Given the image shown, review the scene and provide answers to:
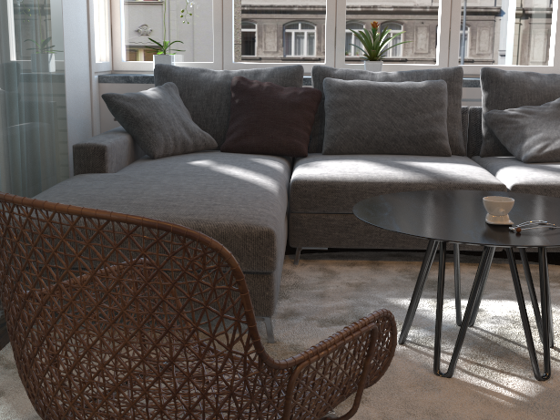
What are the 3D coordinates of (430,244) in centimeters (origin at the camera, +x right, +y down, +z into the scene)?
(47, 11, 253)

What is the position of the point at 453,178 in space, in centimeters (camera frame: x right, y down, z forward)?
(77, -14, 358)

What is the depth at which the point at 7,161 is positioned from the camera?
10.9ft

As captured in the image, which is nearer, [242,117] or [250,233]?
[250,233]

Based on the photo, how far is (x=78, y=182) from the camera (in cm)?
323

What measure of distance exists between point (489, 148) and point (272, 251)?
2.05m

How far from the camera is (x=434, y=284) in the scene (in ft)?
11.1

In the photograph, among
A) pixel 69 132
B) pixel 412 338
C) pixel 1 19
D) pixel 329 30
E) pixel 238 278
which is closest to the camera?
pixel 238 278

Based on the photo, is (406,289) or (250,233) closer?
(250,233)

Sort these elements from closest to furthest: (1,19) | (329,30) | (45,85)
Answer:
(1,19) < (45,85) < (329,30)

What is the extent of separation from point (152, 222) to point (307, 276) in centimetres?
225

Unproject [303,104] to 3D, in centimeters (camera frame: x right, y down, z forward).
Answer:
(12, -55, 421)

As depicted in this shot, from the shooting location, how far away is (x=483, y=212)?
8.30ft

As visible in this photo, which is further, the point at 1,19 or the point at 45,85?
the point at 45,85

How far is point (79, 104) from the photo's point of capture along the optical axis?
4340 millimetres

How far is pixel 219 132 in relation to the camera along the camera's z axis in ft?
14.1

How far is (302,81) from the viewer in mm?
4404

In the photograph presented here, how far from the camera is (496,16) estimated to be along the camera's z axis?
54725mm

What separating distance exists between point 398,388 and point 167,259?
1257 mm

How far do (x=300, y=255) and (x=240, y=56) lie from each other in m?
57.6

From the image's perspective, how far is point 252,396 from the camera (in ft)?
4.46

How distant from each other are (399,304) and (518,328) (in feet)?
1.52

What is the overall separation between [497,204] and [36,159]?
2211 millimetres
